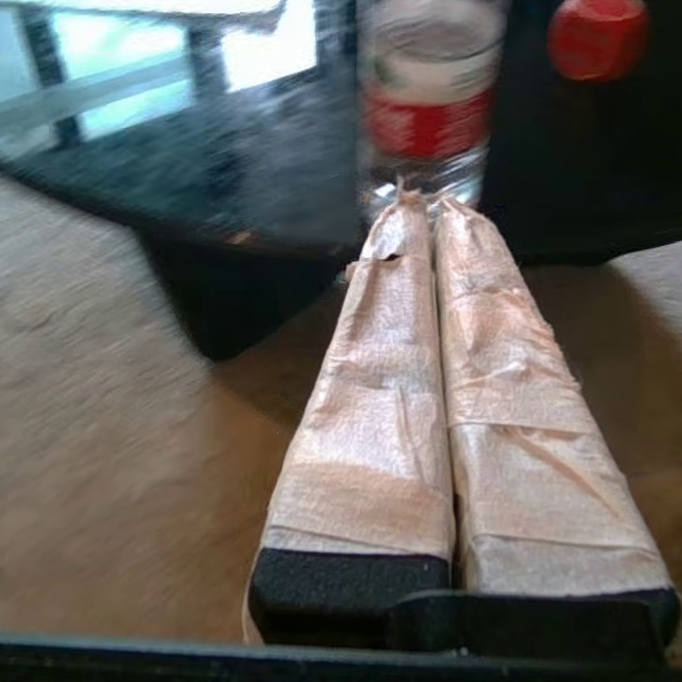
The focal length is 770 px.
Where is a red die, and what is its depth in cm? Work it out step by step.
Pixel: (597, 35)
Endpoints: (548, 34), (646, 34)
Span in the image = 646 - 548 = 98 px
Actual span ~ 6.7 cm
Depth = focal length * actual span / span in the image = 770 * 6.7 / 98 = 52.6 cm
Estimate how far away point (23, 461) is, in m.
0.832
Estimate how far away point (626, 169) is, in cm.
49.1
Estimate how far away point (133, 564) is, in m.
0.758
